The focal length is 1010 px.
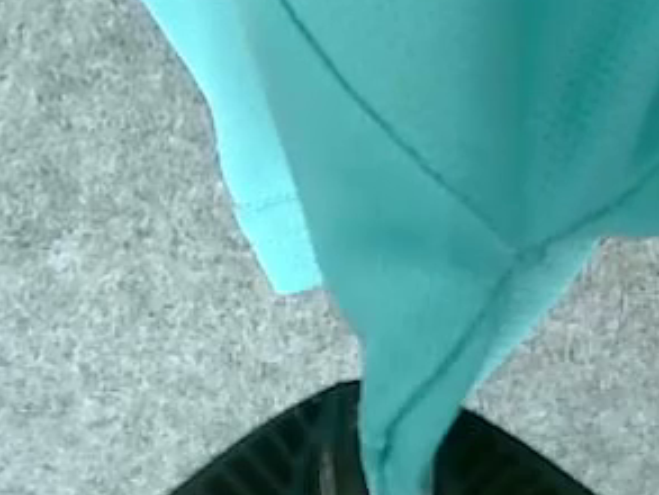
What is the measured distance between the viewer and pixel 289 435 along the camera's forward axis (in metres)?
0.122

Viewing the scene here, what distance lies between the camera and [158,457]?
208 millimetres

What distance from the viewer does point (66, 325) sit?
0.198m

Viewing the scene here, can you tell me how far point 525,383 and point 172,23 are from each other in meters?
0.092

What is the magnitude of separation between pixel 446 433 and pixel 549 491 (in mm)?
18

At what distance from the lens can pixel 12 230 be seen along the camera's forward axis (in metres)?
0.192

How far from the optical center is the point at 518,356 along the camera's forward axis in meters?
0.190

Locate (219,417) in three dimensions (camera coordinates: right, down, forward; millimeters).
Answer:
(-21, 33, 203)

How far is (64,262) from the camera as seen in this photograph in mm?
193

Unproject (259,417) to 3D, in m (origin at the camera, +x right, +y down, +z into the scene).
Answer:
(-0.013, 0.033, 0.202)

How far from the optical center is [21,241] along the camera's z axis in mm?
193

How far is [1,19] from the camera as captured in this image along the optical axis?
0.583ft

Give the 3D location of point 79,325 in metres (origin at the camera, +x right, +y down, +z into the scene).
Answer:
(-0.047, 0.015, 0.198)

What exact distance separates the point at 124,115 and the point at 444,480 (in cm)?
9.4

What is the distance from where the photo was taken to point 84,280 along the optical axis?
0.195 metres
